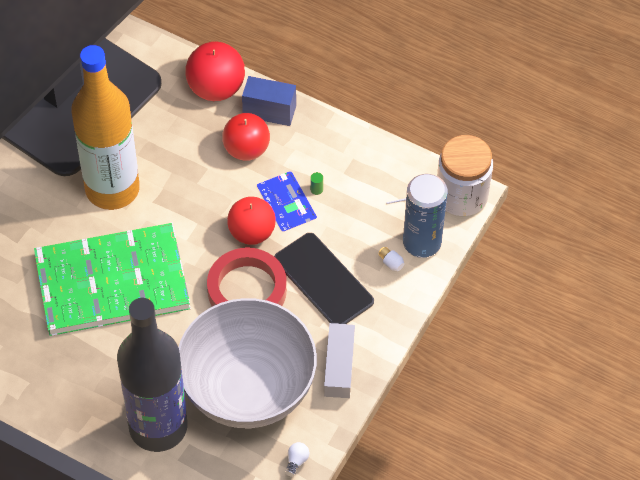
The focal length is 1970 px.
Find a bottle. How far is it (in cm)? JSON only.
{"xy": [151, 382], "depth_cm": 235.6}
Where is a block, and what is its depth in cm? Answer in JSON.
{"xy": [269, 100], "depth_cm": 274.5}
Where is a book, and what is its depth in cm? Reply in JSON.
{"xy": [110, 278], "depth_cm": 263.1}
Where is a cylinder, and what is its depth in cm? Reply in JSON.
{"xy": [316, 183], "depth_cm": 269.9}
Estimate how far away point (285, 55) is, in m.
3.762
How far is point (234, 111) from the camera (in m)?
2.797
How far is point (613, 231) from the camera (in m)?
3.558
